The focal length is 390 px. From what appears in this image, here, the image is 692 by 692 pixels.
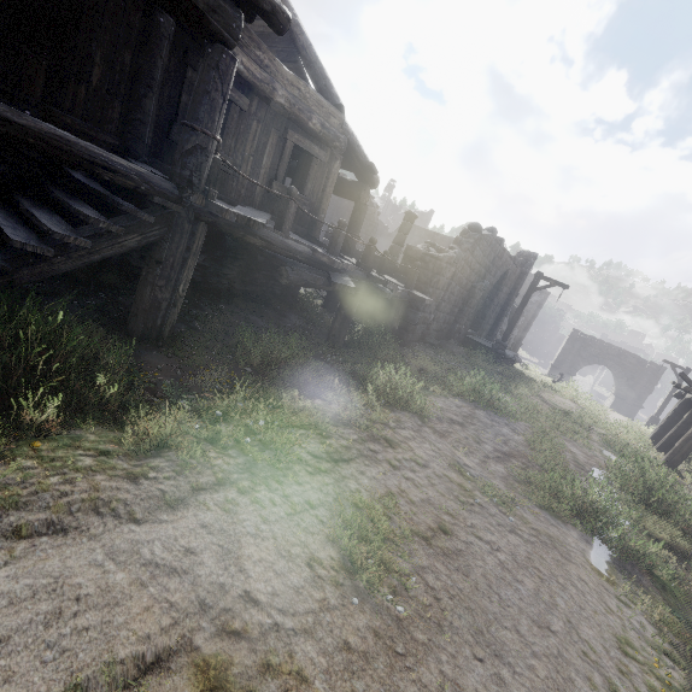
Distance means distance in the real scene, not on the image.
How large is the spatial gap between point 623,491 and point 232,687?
8.20 metres

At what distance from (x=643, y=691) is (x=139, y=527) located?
4.07 metres

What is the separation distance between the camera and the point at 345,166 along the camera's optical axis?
1192cm

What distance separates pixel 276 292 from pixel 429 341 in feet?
24.0

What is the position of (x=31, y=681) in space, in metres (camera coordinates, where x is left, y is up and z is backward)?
(1.32, -1.42, -1.65)

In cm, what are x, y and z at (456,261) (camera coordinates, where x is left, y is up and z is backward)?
(-376, 289, -1304)

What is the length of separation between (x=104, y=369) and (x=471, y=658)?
4.13m

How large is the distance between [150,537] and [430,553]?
2.36 m

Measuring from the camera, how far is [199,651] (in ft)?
6.60

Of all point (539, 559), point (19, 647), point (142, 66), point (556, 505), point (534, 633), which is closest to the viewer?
point (19, 647)

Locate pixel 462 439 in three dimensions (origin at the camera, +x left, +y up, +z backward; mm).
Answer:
(-1971, -1578, -6515)

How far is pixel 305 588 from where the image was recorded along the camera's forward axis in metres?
2.64

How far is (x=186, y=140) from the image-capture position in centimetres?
488

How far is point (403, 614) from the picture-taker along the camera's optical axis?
9.08ft

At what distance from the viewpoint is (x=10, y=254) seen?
4054mm

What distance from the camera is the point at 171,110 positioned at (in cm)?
666

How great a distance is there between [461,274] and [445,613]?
1373 cm

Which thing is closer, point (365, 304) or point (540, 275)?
point (365, 304)

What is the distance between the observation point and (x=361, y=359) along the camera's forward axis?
9055mm

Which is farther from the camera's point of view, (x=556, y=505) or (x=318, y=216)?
(x=318, y=216)

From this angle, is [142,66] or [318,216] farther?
[318,216]

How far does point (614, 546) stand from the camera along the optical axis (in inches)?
195

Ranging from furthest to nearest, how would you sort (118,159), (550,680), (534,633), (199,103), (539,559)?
(199,103) → (118,159) → (539,559) → (534,633) → (550,680)
